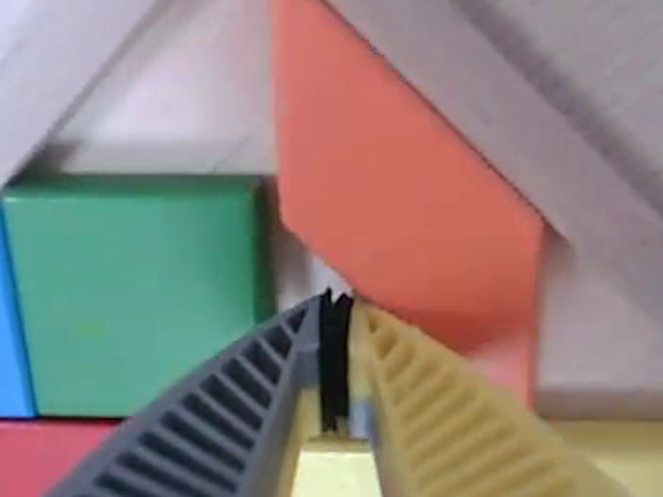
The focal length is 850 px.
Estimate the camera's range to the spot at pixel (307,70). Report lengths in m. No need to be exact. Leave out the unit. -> 0.11
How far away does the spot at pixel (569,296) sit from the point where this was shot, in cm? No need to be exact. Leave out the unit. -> 12
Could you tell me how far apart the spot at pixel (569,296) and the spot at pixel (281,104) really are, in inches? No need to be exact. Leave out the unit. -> 2
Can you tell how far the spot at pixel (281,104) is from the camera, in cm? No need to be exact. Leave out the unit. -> 11
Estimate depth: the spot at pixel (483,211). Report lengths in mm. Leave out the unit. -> 117
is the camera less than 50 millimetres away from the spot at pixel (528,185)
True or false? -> False.
